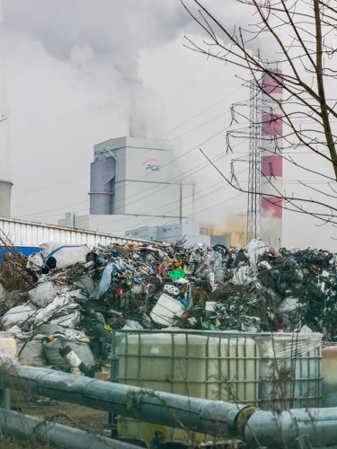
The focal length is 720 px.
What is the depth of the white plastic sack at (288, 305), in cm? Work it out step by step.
Edge pixels: (277, 310), (299, 304)
Actual size: about 40.2 cm
Apparent size = sqrt((299 - 277)^2 + (310 - 304)^2) = 23 px
Distance = focal length * actual size / apparent size = 720 * 40.2 / 23 = 1258.4 cm
